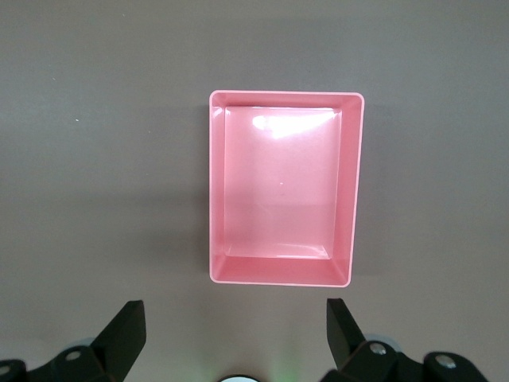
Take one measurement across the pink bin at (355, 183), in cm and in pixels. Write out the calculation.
Physical size ≈ 24.6 cm
Opposite edges: (209, 187), (357, 190)
Size in pixels = √((357 - 209)² + (190 - 187)²) = 148 px
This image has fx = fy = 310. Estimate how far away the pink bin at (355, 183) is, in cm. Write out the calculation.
Distance = focal length × physical size / size in pixels = 310 × 24.6 / 148 = 51.5 cm
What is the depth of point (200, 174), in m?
0.602
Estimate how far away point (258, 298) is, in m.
0.640
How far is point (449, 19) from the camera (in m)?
0.537
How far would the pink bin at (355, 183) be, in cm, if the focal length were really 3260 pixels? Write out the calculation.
Distance = focal length × physical size / size in pixels = 3260 × 24.6 / 148 = 541.9 cm
